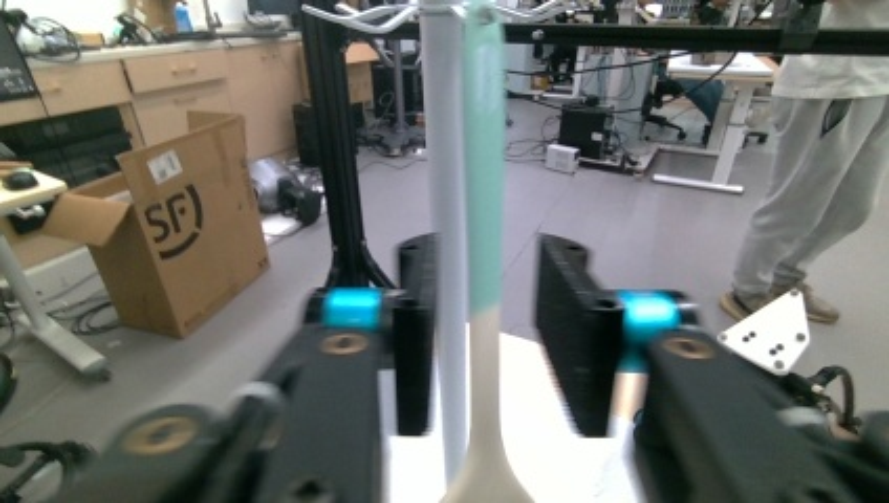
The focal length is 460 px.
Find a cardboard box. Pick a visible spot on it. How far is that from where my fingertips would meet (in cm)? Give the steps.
Where the fingertips would meet: pixel (483, 281), depth ≈ 11.4 cm
Cardboard box: pixel (164, 216), depth ≈ 144.8 cm
Forward = object depth - fingertip depth = 144.8 - 11.4 = 133.4 cm
Right of the fingertips ≈ -90.6 cm
Down from the fingertips ≈ -11.9 cm
Distance = √(forward² + right² + down²) = √(133.4² + (-90.6)² + (-11.9)²) = 161.7 cm
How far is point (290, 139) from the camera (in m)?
3.152
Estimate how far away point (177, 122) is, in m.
2.417
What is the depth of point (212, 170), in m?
1.602
